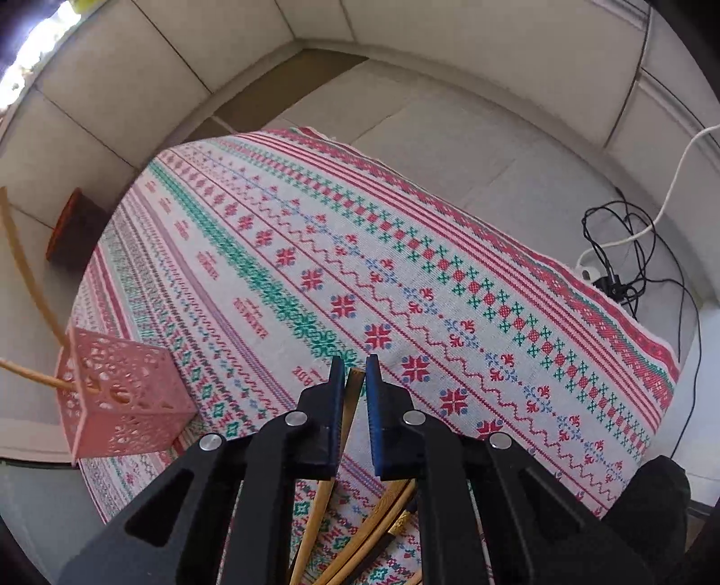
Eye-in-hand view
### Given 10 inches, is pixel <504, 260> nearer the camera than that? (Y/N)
Y

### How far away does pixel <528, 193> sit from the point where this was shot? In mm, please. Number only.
414

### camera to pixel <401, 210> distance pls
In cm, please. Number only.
17.3

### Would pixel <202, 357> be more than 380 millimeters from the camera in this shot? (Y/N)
N

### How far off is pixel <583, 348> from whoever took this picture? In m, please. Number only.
0.118

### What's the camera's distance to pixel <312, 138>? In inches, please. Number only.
9.5

